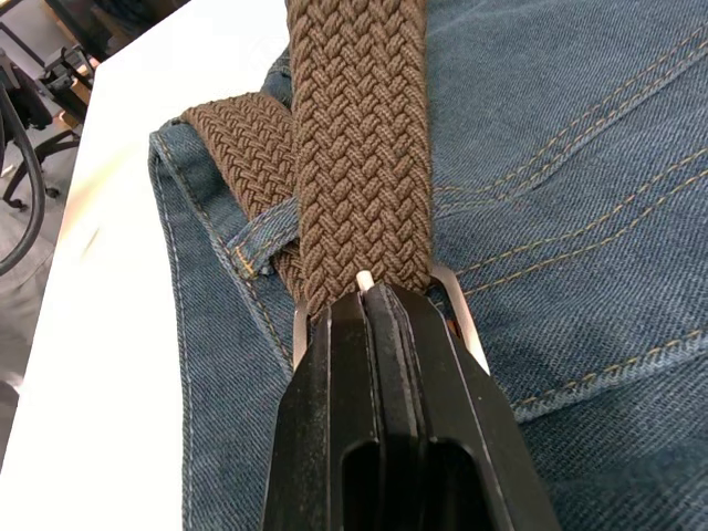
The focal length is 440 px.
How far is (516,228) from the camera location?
0.12m

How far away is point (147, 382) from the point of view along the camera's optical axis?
0.17 meters

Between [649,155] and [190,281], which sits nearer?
[649,155]

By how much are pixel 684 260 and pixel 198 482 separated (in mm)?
125

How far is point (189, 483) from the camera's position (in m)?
0.11

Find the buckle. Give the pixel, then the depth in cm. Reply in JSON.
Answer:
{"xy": [459, 315], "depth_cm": 8.9}

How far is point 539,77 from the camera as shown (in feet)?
0.52

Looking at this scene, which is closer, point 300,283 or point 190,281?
point 300,283

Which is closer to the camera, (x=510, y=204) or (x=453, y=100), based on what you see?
(x=510, y=204)

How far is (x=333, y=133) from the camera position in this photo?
101mm

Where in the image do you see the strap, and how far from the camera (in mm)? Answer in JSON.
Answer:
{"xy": [360, 154], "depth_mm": 101}

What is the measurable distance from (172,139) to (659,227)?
15.2 centimetres

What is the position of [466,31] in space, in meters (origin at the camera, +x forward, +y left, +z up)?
(0.192, -0.051, 0.102)

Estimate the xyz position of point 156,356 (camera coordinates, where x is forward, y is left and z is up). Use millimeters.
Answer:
(180, 81, -39)

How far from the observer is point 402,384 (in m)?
0.06

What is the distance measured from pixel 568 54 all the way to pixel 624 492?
0.14 metres

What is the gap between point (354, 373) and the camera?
0.208 feet

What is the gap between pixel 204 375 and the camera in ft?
0.44

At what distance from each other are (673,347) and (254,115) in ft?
0.43
